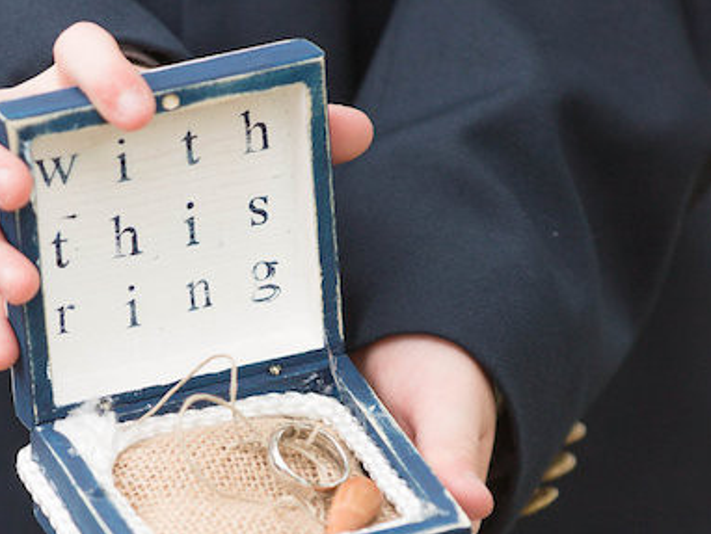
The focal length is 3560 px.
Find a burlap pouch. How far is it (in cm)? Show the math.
Location: (224, 492)
Endpoints: (112, 477), (395, 514)
Size in the image = sqrt((395 - 112)^2 + (514 - 477)^2) = 285 px
True size: about 6.8 cm
Depth = focal length * true size / size in the image = 3560 * 6.8 / 285 = 84.9 cm
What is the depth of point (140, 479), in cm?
85.1
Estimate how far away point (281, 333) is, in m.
0.877
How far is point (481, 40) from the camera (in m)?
0.923
